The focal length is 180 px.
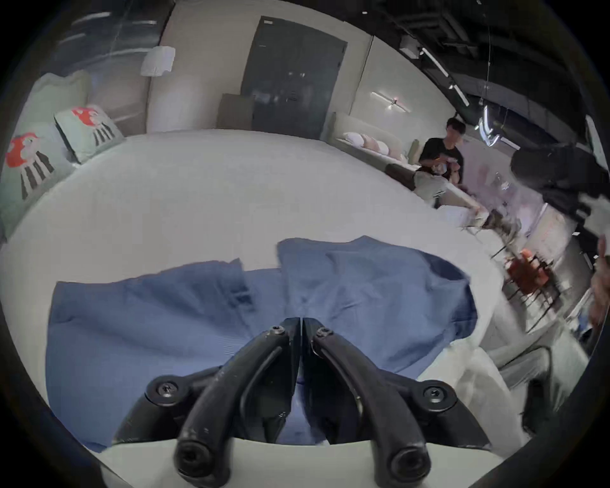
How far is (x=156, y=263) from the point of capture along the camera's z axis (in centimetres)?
14.2

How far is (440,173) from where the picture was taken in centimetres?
128.5

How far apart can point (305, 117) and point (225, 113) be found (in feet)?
4.925

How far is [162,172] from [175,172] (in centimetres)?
3.4

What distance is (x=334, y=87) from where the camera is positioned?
219.5 centimetres

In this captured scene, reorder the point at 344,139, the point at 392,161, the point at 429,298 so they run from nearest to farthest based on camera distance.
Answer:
1. the point at 429,298
2. the point at 392,161
3. the point at 344,139

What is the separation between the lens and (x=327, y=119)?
8.476ft

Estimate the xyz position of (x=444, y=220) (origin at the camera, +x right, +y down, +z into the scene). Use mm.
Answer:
(548, -91, 569)

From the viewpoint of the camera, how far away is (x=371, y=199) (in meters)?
0.432

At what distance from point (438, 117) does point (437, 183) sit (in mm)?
4094

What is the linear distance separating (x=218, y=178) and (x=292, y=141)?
0.766 metres

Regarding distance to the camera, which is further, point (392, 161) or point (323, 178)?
point (392, 161)

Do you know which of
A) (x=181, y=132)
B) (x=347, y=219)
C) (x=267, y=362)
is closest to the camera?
(x=267, y=362)

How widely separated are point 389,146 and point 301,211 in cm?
343.5

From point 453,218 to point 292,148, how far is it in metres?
2.136

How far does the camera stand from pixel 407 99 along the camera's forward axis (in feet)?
8.498

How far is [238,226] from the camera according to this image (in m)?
0.218

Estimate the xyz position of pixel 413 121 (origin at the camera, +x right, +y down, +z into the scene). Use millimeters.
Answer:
(2459, -2776, 3008)

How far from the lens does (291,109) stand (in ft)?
7.523

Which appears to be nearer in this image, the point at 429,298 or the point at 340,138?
the point at 429,298

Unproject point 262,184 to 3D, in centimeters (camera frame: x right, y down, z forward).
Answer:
(-8.4, -11.6, 33.4)

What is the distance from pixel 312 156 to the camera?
0.677 m

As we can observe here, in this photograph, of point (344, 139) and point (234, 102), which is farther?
point (344, 139)
